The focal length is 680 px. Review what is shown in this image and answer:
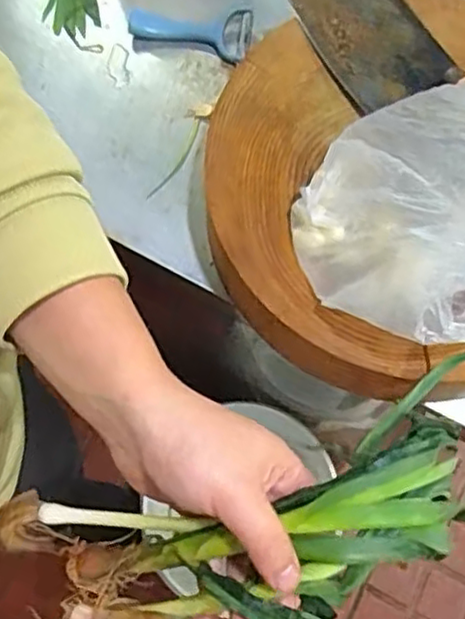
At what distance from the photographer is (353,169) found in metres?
0.539

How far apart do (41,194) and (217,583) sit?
22.9 cm

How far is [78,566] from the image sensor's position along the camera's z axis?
0.429 m

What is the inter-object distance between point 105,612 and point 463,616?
3.798 feet

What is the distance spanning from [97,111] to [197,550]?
1.666 feet

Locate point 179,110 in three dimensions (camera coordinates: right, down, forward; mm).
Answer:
(-57, -218, 726)

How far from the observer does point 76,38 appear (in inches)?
29.34

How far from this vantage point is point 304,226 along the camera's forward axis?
1.876 ft

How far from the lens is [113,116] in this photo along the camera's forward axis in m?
0.729

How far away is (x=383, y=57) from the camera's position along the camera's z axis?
2.073ft

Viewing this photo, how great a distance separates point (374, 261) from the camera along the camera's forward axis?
52.2 centimetres

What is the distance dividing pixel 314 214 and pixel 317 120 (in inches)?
4.43

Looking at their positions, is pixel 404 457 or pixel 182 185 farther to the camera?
pixel 182 185

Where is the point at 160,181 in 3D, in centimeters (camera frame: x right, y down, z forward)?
(-7.3, -13.3, 68.9)

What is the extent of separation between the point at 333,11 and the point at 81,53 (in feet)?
0.926

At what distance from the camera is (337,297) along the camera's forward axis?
53.8cm

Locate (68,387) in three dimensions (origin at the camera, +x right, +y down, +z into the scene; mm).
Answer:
(-90, 42, 375)

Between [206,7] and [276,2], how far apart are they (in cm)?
8.0

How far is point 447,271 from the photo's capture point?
1.529ft
